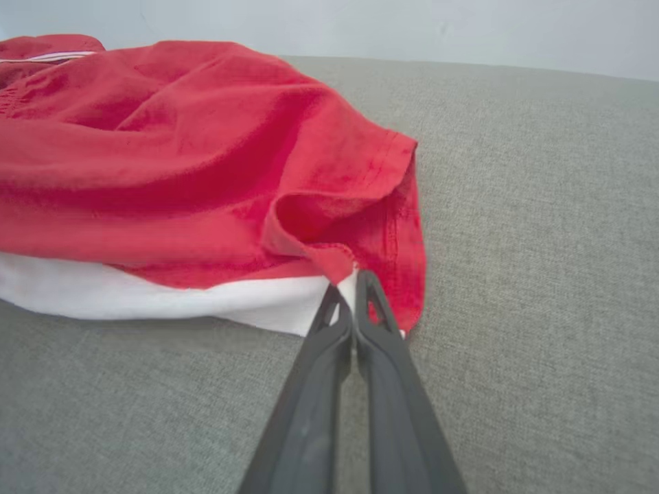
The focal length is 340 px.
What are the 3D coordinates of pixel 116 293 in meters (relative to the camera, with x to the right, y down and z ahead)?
(-0.096, 0.021, 0.159)

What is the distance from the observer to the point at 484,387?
0.110m

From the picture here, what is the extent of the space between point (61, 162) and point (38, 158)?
0.62 inches

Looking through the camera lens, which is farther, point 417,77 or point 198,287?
point 417,77

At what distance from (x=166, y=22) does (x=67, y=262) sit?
703mm

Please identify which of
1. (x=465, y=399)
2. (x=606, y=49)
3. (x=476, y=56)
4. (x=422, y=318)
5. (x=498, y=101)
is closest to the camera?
(x=465, y=399)

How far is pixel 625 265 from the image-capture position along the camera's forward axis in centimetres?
12.9

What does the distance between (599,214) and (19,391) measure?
11.24 inches

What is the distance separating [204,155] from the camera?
0.167 m

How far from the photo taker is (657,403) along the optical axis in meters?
0.094

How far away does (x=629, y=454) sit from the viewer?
87mm

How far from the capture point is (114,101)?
0.237 metres

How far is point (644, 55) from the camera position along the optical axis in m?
0.384

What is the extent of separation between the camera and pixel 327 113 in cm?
15.9

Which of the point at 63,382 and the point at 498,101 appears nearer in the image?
the point at 63,382

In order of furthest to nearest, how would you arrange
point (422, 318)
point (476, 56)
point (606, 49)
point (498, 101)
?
point (476, 56), point (606, 49), point (498, 101), point (422, 318)

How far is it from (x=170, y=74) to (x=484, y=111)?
22.1 centimetres

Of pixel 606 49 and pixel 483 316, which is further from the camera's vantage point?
pixel 606 49

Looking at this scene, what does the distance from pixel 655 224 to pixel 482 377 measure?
120mm

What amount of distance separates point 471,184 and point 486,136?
0.055m

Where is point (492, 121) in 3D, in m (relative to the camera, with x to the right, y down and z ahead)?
(0.112, -0.086, 0.224)

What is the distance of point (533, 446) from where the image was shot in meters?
0.095

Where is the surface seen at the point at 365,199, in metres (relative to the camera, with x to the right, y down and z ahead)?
(0.016, -0.020, 0.143)
